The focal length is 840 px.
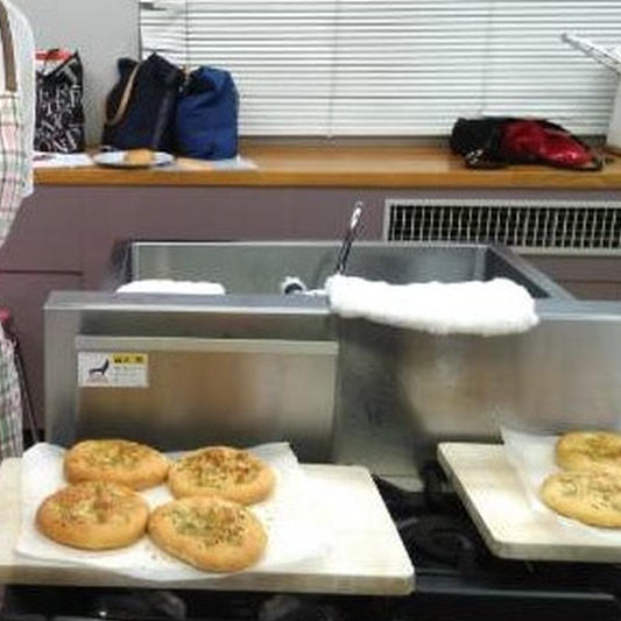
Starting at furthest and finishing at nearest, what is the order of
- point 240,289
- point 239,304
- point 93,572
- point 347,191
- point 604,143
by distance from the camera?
point 604,143 > point 347,191 > point 240,289 > point 239,304 > point 93,572

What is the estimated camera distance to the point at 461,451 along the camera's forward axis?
103 cm

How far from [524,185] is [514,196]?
4cm

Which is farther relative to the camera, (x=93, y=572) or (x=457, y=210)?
(x=457, y=210)

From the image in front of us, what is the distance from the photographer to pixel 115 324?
1.01 meters

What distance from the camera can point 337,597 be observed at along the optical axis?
2.68ft

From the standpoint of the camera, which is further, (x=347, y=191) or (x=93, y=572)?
(x=347, y=191)

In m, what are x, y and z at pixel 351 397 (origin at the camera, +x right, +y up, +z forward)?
(0.05, -0.11, 1.06)

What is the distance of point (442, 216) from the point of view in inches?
95.7

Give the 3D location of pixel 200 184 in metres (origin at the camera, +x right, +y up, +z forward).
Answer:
(-0.30, 0.35, 2.32)

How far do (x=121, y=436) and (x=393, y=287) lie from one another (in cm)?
39

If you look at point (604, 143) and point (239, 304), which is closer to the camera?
point (239, 304)

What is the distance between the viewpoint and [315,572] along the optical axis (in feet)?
2.54

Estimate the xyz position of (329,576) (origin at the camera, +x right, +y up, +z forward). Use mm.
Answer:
(17, -241, 771)

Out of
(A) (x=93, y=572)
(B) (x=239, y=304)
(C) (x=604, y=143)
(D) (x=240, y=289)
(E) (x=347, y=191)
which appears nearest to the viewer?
(A) (x=93, y=572)

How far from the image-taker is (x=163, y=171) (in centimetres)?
231

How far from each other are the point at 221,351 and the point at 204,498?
201 millimetres

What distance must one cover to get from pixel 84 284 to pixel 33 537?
167cm

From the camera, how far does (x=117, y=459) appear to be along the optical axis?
36.0 inches

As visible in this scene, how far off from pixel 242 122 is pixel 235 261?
1376mm

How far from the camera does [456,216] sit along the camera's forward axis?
2440 mm

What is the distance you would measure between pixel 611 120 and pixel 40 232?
1823 millimetres

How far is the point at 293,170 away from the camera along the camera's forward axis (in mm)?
2327
